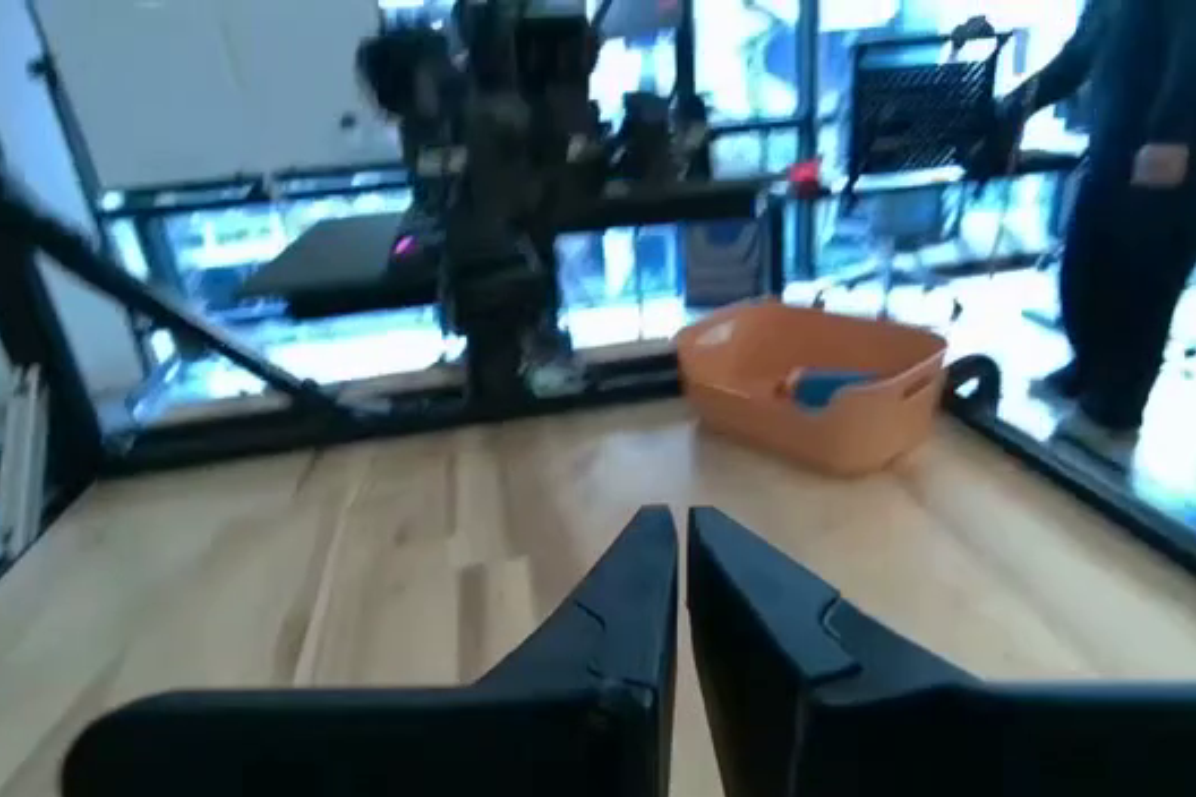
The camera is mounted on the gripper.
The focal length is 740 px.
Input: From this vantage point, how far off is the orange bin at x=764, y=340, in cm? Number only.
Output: 69.0
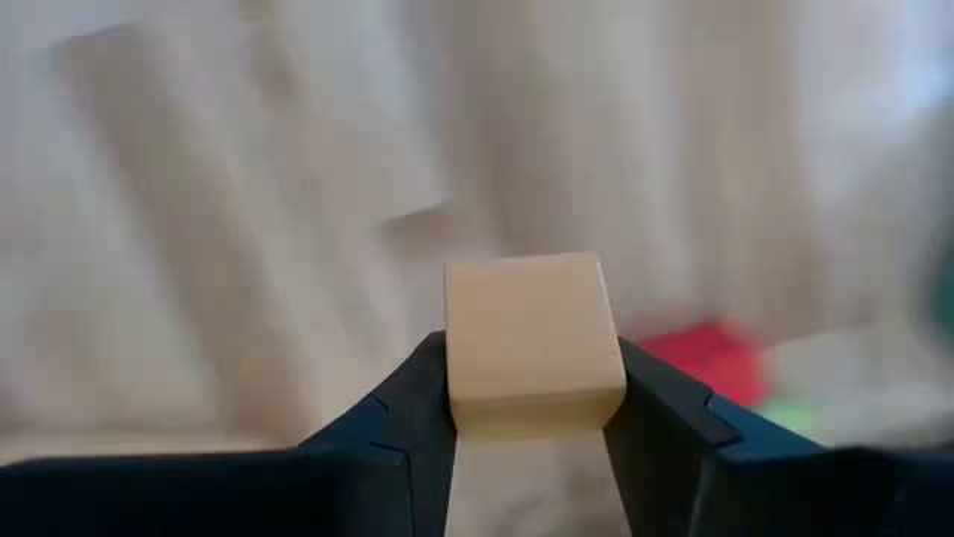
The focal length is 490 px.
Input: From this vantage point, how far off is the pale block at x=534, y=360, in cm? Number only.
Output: 8.6
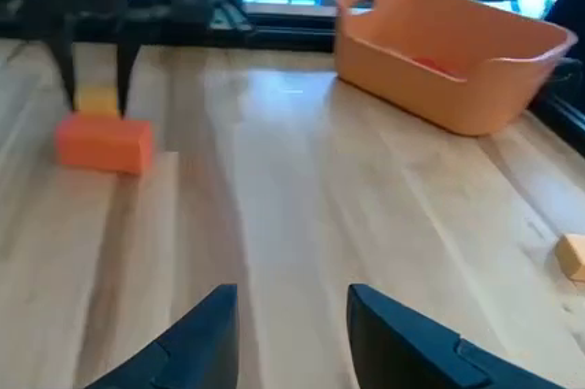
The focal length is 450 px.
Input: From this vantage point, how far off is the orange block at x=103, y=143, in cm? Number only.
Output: 30.9
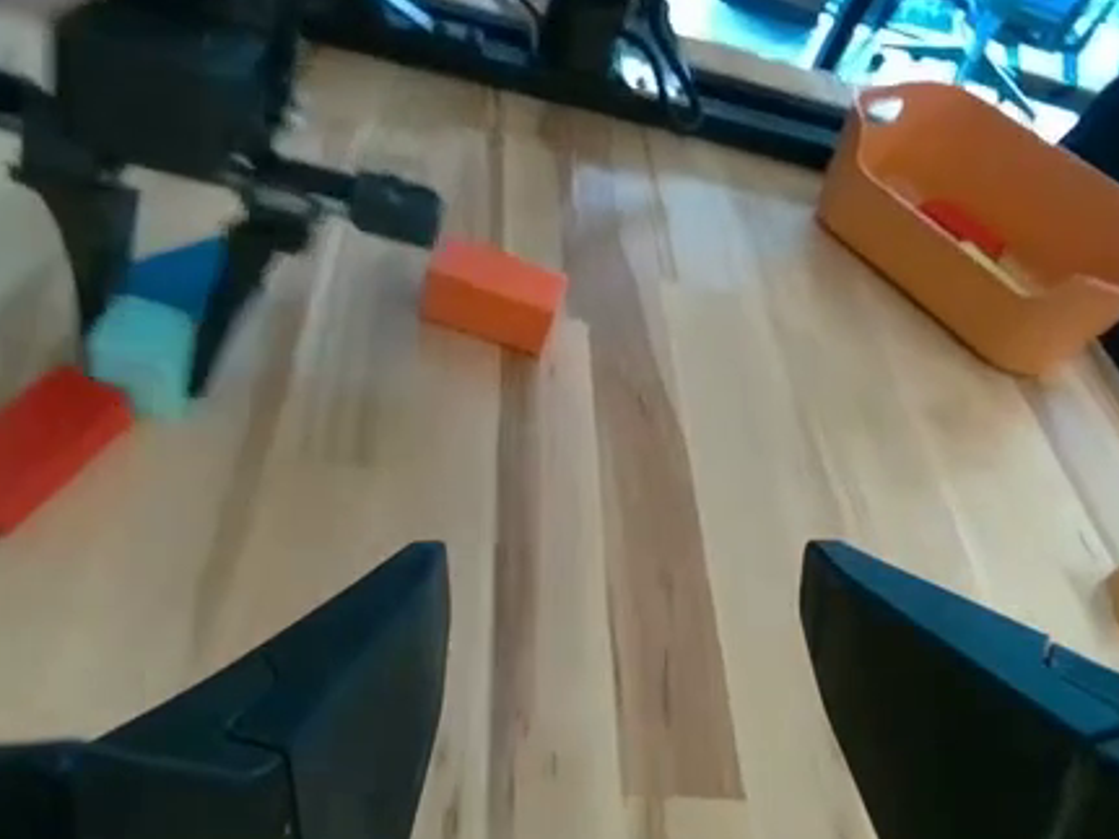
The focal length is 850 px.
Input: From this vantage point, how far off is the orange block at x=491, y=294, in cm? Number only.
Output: 37.5
